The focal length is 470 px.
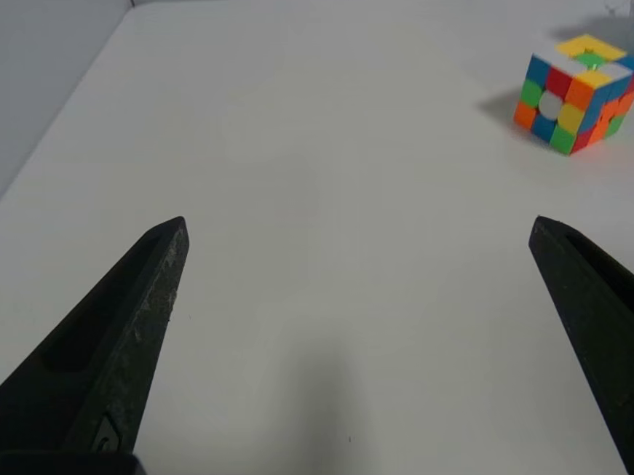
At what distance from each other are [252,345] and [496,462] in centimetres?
12.8

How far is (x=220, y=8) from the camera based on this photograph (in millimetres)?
527

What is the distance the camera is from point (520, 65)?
41.7 centimetres

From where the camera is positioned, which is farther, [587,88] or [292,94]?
[292,94]

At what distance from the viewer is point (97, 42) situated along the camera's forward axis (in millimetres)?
471

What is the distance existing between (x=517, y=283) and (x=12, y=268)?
0.30 metres

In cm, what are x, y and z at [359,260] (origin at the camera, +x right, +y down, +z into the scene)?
(2.6, 1.4, 28.2)

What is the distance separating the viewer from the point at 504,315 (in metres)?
0.25

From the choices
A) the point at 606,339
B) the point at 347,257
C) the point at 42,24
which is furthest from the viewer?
the point at 42,24

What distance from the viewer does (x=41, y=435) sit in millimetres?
63

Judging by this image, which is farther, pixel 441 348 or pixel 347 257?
pixel 347 257

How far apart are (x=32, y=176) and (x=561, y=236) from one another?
0.36 metres

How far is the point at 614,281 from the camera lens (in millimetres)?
95

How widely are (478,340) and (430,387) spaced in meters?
0.04

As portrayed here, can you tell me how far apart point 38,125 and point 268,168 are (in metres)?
0.20

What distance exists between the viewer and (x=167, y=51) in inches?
18.39

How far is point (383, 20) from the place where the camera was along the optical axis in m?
0.49

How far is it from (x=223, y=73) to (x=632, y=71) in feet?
1.05

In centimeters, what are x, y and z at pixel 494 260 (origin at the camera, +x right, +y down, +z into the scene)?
(10.5, 1.3, 27.7)

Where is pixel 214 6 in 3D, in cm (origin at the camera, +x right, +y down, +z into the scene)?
(-11.7, -26.5, 53.4)

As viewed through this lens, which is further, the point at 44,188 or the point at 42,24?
the point at 42,24

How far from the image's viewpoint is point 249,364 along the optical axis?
0.24 m

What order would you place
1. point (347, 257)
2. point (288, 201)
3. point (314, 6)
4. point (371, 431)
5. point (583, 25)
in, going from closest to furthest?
1. point (371, 431)
2. point (347, 257)
3. point (288, 201)
4. point (583, 25)
5. point (314, 6)
